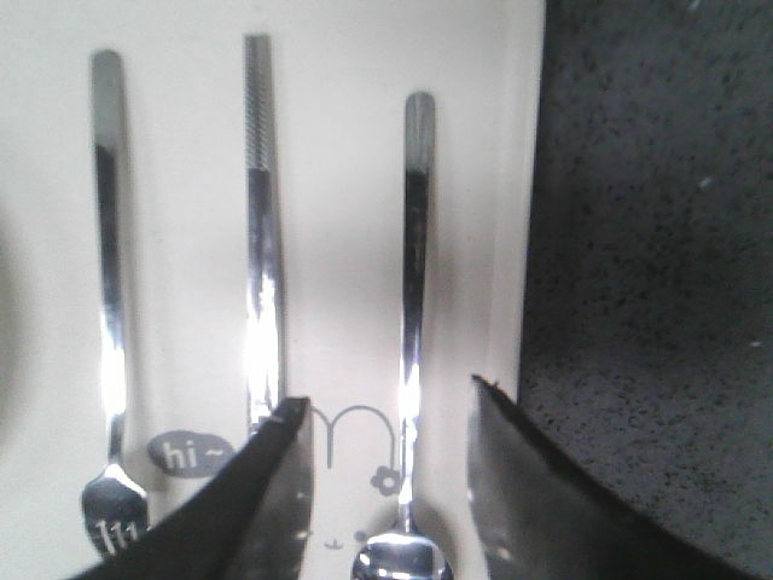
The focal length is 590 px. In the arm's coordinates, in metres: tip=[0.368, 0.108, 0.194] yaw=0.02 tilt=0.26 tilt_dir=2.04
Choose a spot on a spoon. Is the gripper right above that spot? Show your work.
Spoon: pixel (413, 303)
Spot straight below the gripper: (424, 337)
Offset right in the image ~ -0.003 m
Offset up in the image ~ 0.012 m
Image right, in the arm's axes = (cos(yaw), sin(yaw)) = (cos(0.02), sin(0.02)) = (1.000, 0.020)
Image up, in the arm's axes = (-sin(yaw), cos(yaw)) = (-0.020, 1.000)
Move = offset right * image right + offset up * image up = -0.003 * (1.000, 0.020) + 0.012 * (-0.020, 1.000) = (-0.003, 0.012) m
Goal = tip + move = (0.368, 0.108) + (-0.003, 0.012) = (0.365, 0.120) m
Distance to move = sqrt((-0.003)**2 + 0.012**2) = 0.012 m
Lined up (within 0.02 m)? 0.012 < 0.02, so yes
